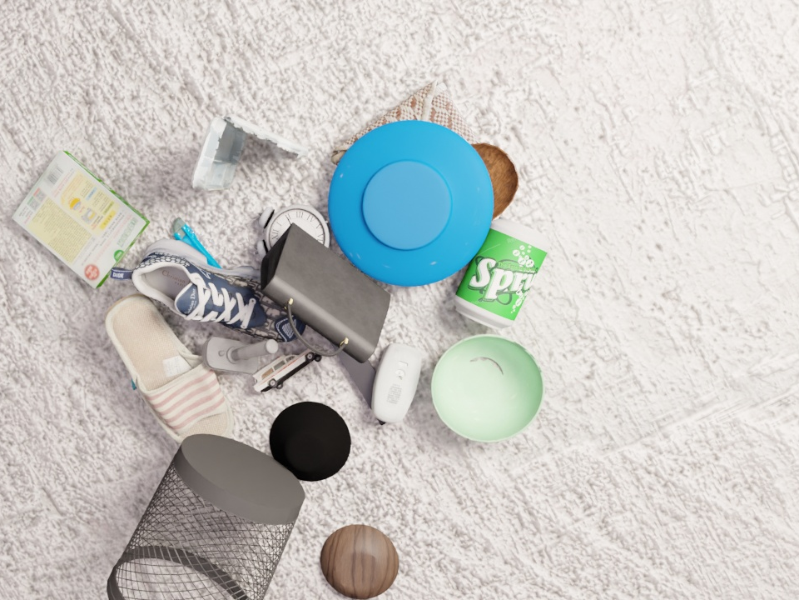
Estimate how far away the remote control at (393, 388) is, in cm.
109.7
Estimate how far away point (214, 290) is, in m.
1.009
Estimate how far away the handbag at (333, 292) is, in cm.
100.0
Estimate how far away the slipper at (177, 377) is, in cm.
110.9
